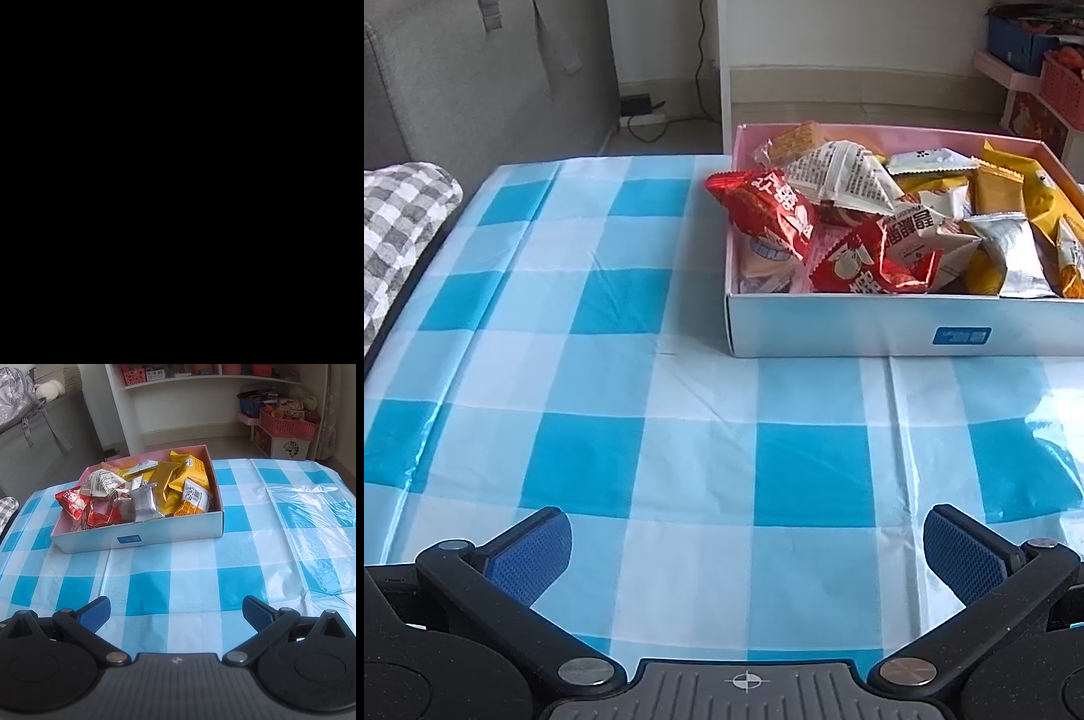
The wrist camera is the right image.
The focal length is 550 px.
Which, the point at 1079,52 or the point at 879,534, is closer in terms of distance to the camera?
the point at 879,534

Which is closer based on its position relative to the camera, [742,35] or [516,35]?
[516,35]

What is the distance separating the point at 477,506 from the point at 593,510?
60 millimetres

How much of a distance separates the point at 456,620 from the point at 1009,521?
0.234m

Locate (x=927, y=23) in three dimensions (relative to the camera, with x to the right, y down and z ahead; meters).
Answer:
(0.476, -0.818, 1.077)

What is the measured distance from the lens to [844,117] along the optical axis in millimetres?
1184

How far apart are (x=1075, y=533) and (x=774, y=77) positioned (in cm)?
124.4

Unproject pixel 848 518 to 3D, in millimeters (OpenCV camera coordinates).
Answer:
(56, 71, 236)

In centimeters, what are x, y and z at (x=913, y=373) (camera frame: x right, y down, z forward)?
(10.2, 0.7, 28.6)

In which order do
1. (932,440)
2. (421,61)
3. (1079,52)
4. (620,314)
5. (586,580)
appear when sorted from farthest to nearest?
(1079,52) → (421,61) → (620,314) → (932,440) → (586,580)

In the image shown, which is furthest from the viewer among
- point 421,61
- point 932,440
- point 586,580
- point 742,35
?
point 742,35

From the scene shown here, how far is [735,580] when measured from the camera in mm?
219

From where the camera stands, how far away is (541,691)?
0.059 meters

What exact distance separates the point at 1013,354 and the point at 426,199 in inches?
16.59

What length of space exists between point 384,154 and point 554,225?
0.647ft

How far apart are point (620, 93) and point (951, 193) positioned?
1.076m

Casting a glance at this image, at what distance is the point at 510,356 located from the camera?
0.998ft

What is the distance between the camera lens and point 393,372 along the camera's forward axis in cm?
29.9

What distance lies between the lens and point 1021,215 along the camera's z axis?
10.72 inches

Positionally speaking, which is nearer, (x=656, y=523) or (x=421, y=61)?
(x=656, y=523)

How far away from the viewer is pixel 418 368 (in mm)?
301

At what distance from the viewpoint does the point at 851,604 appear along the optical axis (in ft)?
0.686

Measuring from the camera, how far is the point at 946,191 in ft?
0.979
